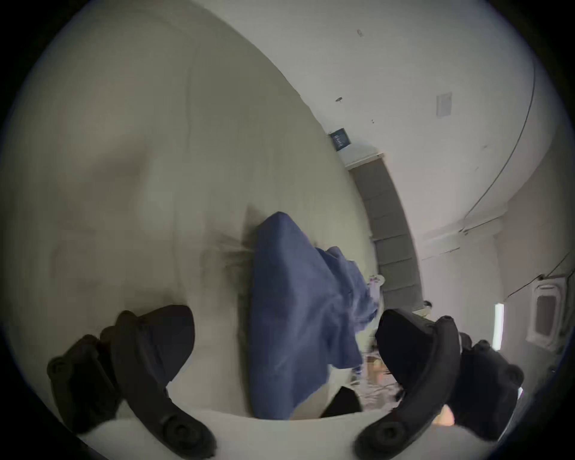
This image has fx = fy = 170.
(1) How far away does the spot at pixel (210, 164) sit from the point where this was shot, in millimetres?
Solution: Roughly 123 millimetres from the viewpoint.
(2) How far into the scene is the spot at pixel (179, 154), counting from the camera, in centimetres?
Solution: Close to 9.9 centimetres.
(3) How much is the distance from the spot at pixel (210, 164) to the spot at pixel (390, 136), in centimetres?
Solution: Approximately 139.0 centimetres.
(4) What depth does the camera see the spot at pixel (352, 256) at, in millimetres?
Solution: The spot at pixel (352, 256) sits about 502 millimetres away.
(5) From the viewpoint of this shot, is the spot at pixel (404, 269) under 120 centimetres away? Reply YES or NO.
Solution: YES
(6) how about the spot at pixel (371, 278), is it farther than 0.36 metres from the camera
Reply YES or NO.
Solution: YES
